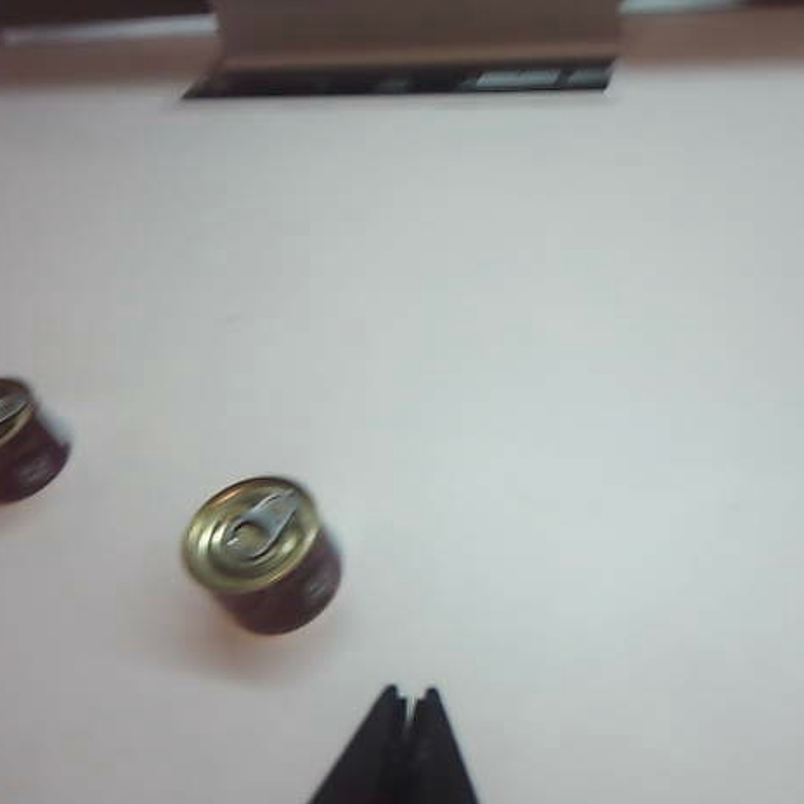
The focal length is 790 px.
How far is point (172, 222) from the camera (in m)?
0.553
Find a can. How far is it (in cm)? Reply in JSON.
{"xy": [259, 550], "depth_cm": 30.5}
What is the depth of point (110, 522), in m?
0.375
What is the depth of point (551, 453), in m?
0.361
